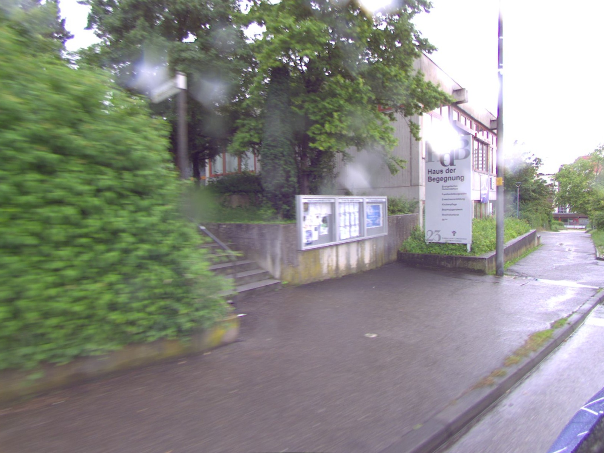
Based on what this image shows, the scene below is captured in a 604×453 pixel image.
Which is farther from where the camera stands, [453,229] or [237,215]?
[453,229]

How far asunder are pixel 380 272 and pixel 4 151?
26.3 ft

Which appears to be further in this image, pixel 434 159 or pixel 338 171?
pixel 338 171

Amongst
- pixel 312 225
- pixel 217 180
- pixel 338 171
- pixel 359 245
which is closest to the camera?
pixel 312 225

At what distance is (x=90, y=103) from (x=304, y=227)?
4724mm

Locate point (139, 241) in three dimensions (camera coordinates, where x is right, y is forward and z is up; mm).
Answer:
(-1517, 3453, -130)

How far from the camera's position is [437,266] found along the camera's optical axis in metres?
10.7

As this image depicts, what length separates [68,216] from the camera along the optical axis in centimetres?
303

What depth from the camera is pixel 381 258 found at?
10.6 meters

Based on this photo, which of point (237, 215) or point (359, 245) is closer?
point (237, 215)

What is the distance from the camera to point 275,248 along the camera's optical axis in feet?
23.9

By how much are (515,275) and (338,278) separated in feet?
16.4

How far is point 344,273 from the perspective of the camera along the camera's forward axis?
8.96 meters

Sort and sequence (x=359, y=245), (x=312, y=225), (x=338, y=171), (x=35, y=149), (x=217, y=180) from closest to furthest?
(x=35, y=149), (x=312, y=225), (x=359, y=245), (x=217, y=180), (x=338, y=171)

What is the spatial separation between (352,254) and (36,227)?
7216mm

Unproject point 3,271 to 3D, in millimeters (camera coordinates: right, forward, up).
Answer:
(-2191, 2703, -319)

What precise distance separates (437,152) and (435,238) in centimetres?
250

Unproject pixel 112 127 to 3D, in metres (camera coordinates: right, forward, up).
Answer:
(-1.75, 3.41, 0.88)

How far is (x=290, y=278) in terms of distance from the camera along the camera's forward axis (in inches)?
289

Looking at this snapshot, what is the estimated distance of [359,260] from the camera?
9.61 m

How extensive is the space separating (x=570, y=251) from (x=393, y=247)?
10.5 metres

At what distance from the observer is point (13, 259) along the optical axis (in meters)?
2.78

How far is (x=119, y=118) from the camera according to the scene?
11.7 feet
